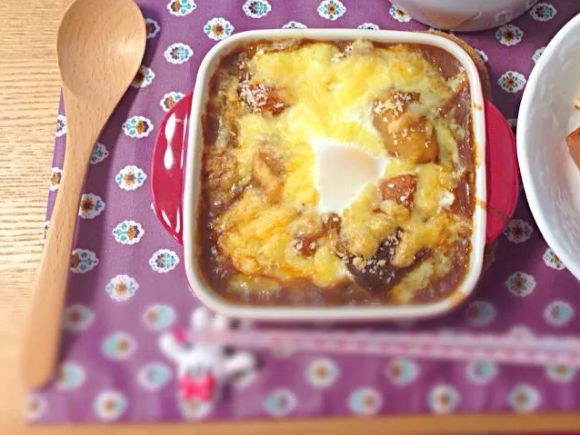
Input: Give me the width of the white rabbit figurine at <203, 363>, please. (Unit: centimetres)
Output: 3.8 centimetres wide.
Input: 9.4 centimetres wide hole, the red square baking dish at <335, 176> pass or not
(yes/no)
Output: no
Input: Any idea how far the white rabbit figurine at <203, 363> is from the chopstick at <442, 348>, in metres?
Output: 0.109 metres or so.
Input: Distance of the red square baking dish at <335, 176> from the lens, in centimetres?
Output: 50.0 centimetres, roughly.
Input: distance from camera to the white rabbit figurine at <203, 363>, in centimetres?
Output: Roughly 45.9 centimetres from the viewpoint.
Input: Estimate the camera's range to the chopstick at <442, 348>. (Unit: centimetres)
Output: 47.5 centimetres from the camera.
